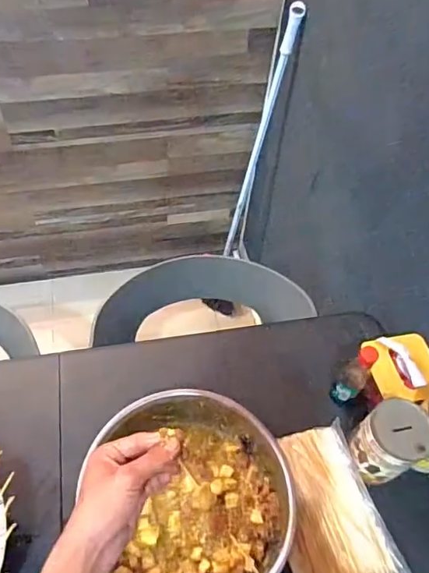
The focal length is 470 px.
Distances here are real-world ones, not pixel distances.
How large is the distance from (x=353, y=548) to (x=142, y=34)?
3.837 feet

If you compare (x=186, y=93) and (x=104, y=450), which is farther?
(x=186, y=93)

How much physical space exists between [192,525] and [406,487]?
347mm

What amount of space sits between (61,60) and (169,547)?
3.667 feet

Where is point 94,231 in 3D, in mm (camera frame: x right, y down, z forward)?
(-437, -201, 1672)

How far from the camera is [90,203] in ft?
5.193

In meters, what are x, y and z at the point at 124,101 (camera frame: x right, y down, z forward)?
(-0.255, -0.522, 1.305)

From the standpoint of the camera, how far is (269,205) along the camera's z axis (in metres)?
1.453

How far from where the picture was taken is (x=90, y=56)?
1.176 metres

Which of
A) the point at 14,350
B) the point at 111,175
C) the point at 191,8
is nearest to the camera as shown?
the point at 14,350

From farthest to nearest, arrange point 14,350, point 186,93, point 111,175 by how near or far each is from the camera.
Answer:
point 111,175 → point 186,93 → point 14,350

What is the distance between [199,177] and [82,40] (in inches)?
21.68

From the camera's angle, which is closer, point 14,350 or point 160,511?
point 160,511

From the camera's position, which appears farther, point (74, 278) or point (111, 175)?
point (74, 278)

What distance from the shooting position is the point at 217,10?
1148 millimetres

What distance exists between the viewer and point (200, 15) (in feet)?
3.769

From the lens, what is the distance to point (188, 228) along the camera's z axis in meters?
1.711

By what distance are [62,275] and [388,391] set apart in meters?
1.382

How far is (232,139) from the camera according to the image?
1.424 metres

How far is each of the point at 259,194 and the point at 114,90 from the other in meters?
0.523

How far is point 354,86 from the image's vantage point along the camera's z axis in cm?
93.7

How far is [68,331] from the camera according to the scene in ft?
5.689

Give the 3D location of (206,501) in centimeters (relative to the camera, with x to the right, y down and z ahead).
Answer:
(-1.3, 30.9, 68.4)
